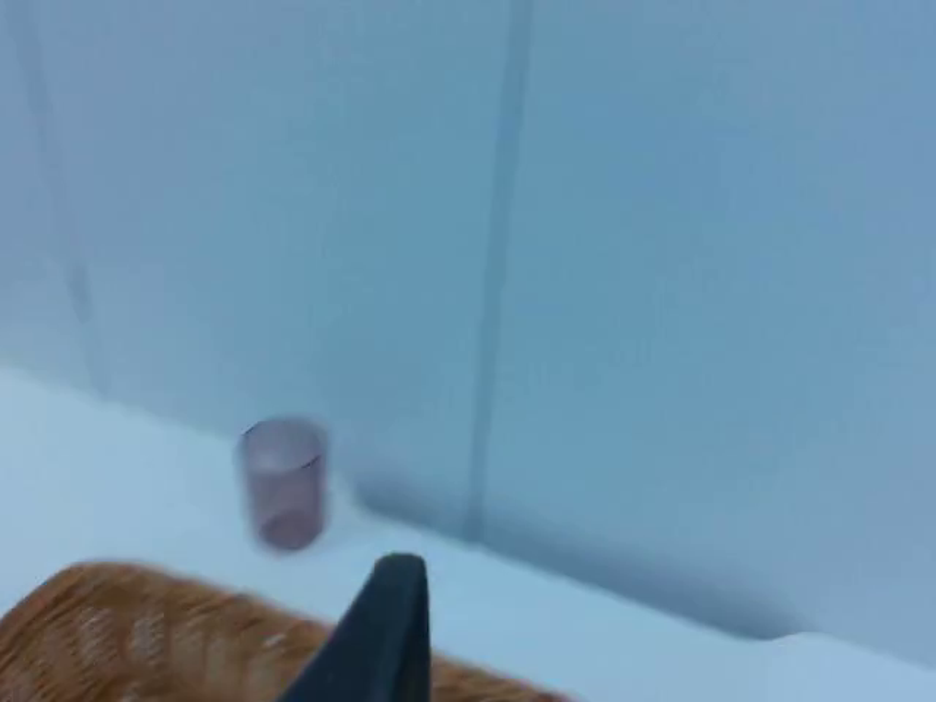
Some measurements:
Whats the length of the pinkish cylinder near (282, 484)
11.2 centimetres.
Does the pinkish cylinder near (282, 484) fit in 3 centimetres of space side to side?
No.
From where this photo was taken, how far away is the pinkish cylinder near (282, 484)?
Estimated at 70.5 centimetres.
